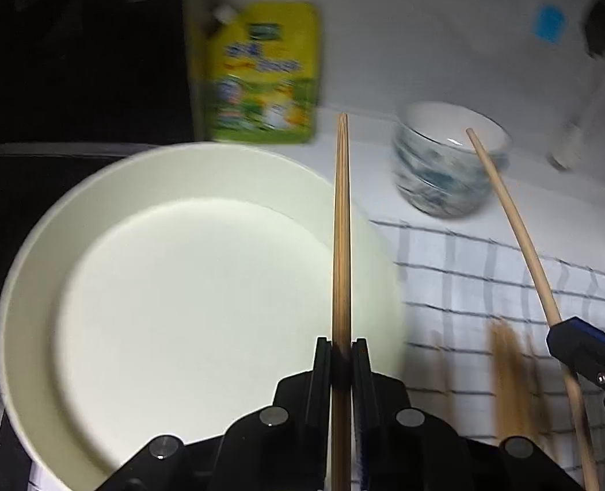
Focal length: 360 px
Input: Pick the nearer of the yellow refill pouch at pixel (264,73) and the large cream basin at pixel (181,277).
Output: The large cream basin
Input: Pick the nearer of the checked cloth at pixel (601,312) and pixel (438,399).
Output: Pixel (438,399)
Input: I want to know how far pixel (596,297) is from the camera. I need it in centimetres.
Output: Roughly 29.6 centimetres
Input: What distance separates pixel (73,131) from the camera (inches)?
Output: Roughly 15.3 inches
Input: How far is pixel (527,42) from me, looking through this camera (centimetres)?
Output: Roughly 29.3 centimetres
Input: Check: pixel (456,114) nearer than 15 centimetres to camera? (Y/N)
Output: N
